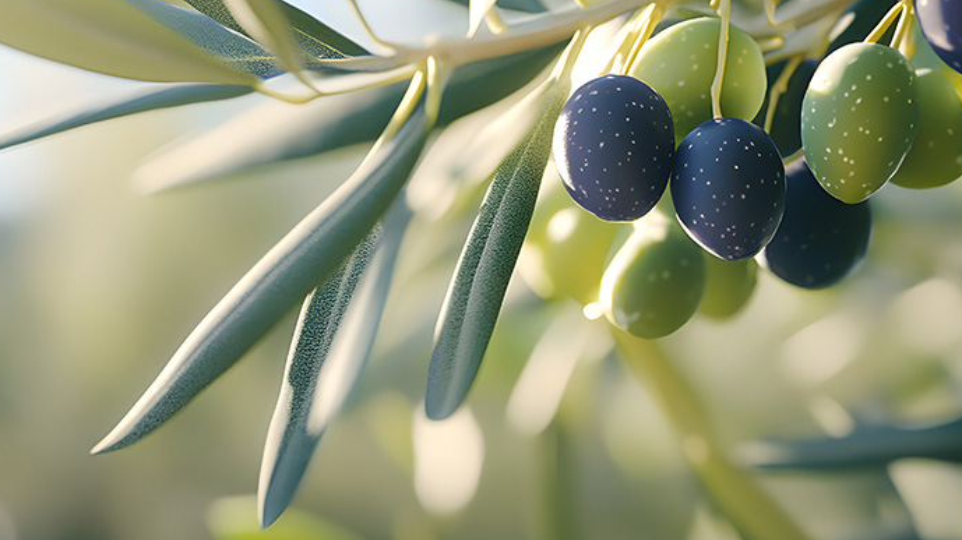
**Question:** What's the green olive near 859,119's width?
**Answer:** 1.7 centimeters

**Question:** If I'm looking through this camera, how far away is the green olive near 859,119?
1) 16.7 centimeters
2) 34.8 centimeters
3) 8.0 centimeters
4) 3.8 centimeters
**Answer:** 1

